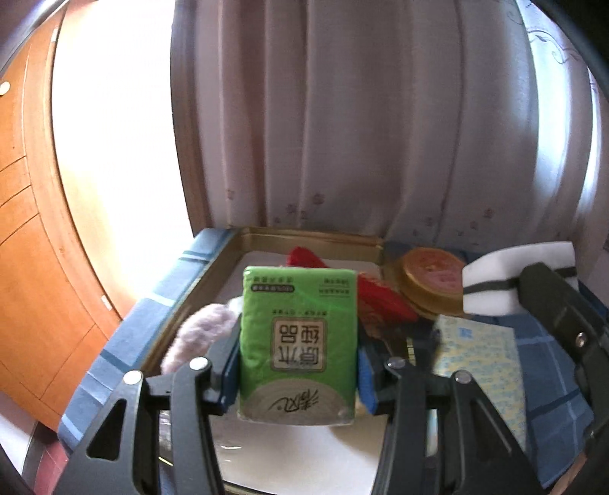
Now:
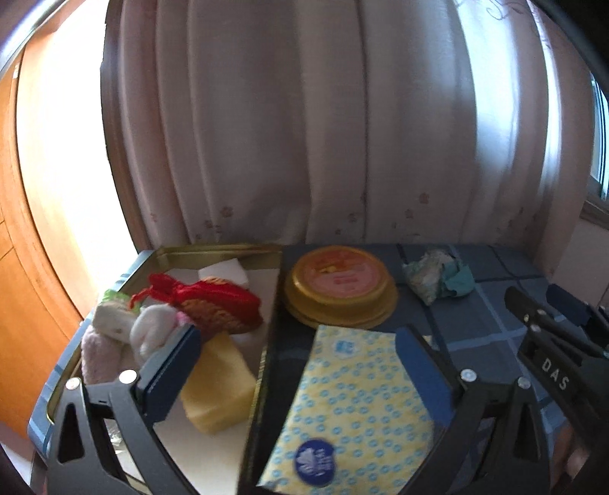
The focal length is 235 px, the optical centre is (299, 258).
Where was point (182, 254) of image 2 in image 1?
[269, 236]
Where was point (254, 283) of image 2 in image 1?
hidden
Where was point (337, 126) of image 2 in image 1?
[435, 138]
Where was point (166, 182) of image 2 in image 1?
[253, 160]
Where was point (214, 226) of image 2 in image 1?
[298, 212]
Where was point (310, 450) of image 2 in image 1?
hidden
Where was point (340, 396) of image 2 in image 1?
[472, 370]
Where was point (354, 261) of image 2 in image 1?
[448, 262]
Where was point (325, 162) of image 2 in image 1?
[420, 168]
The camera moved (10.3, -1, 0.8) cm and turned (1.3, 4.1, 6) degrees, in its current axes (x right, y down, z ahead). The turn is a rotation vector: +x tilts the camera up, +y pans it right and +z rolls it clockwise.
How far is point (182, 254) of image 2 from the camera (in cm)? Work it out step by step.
Match in image 1: (269, 236)
Lens distortion: too large to triangulate
Depth ≈ 30.6 cm
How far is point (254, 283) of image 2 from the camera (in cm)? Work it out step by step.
Match in image 1: hidden, so can't triangulate
Depth ≈ 29.1 cm
